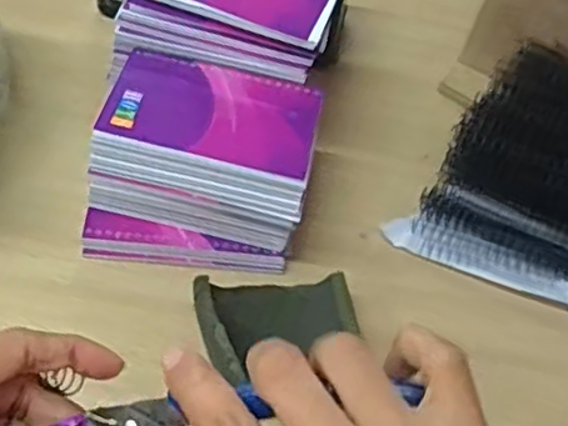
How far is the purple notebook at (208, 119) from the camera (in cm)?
46.7
